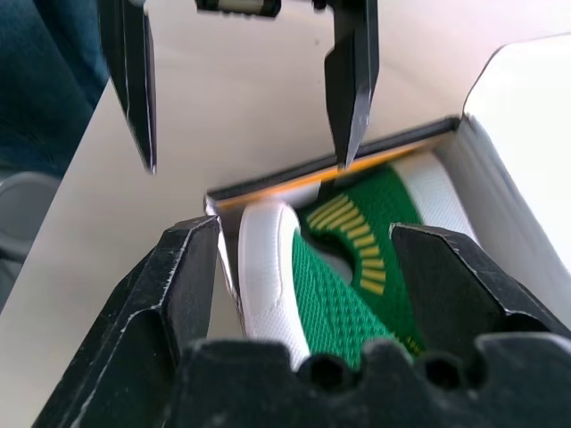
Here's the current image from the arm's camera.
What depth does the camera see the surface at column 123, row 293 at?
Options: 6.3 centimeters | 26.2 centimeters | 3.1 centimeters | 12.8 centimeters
6.3 centimeters
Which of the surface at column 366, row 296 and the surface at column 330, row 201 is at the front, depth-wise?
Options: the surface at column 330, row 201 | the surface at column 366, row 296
the surface at column 366, row 296
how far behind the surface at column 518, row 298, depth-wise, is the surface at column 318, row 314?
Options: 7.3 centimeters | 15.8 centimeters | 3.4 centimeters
7.3 centimeters
